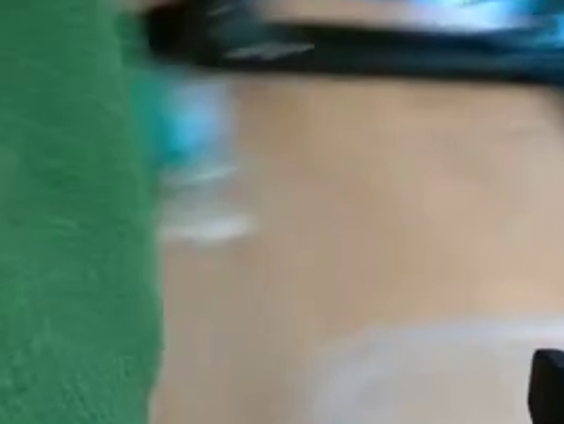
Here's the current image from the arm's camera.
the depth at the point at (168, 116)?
46.6 cm

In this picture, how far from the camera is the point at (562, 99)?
69.0 cm

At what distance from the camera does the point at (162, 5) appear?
55.6 cm

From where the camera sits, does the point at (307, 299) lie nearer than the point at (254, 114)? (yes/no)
yes

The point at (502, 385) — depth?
39.3 cm

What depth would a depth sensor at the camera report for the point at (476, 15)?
78.4 cm

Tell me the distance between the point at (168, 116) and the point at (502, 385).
27.4 cm

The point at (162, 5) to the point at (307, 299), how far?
28.3 cm

